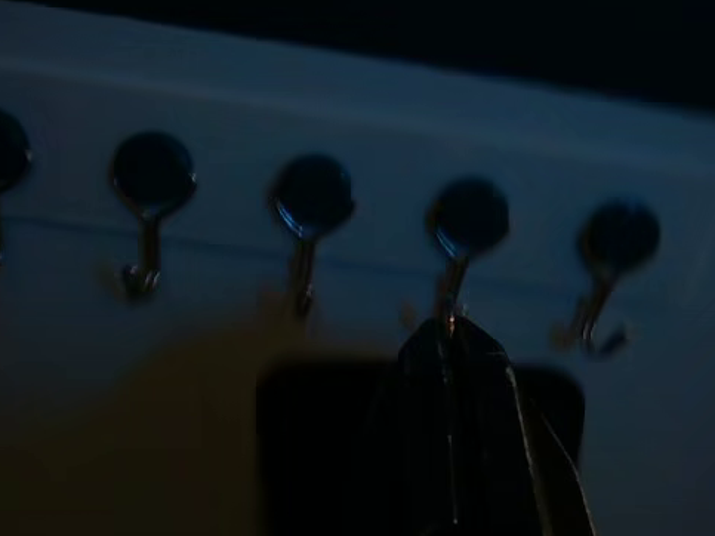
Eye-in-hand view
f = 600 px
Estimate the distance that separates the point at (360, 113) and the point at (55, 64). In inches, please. 2.5in.
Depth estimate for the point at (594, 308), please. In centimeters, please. 13.5cm.
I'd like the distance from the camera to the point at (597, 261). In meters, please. 0.133m.
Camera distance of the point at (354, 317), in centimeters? 13.4cm.
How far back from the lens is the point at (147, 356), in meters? 0.132m.
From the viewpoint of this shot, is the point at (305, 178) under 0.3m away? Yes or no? Yes.
